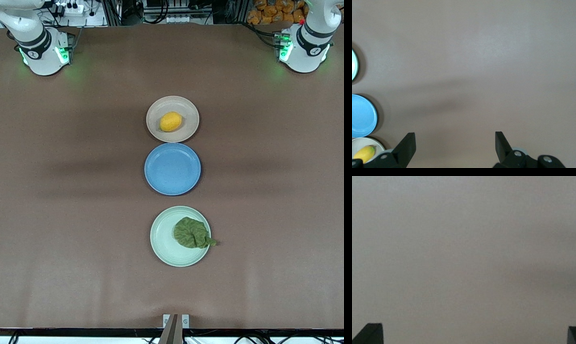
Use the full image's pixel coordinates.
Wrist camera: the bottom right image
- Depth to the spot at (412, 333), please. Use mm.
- Its depth is about 690 mm.
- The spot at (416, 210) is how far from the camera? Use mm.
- The spot at (416, 210) sits about 629 mm away.
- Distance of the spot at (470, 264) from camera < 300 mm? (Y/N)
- N
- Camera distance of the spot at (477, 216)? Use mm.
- It's 621 mm away.
